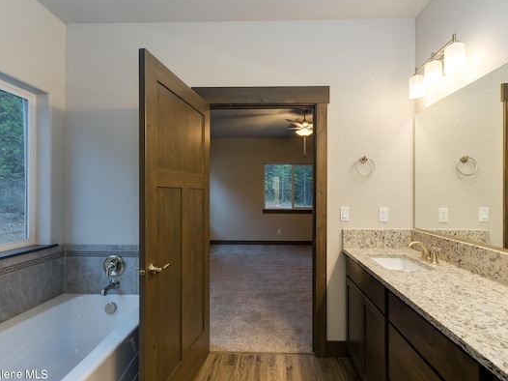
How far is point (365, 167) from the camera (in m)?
2.09
